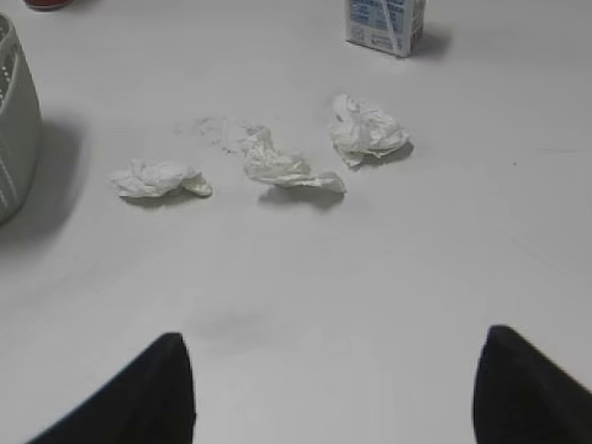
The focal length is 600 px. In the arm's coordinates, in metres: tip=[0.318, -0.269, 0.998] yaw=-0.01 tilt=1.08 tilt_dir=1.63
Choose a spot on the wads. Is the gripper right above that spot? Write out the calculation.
Wads: at (160, 178)
Spot straight below the gripper: below the image
Error right in the image ≈ -0.151 m
Error up in the image ≈ 0.263 m
Image right, in the arm's axes = (cos(yaw), sin(yaw)) = (cos(-0.01), sin(-0.01)) = (1.000, -0.010)
Image up, in the arm's axes = (-sin(yaw), cos(yaw)) = (0.010, 1.000)
Move = error right · image right + error up · image up = -0.151 · (1.000, -0.010) + 0.263 · (0.010, 1.000) = (-0.148, 0.265) m
Target = tip + move = (0.318, -0.269) + (-0.148, 0.265) = (0.170, -0.004) m
Distance to move = √((-0.148)² + 0.265²) = 0.304 m
Lined up (within 0.02 m)? 0.304 ≥ 0.02, so no
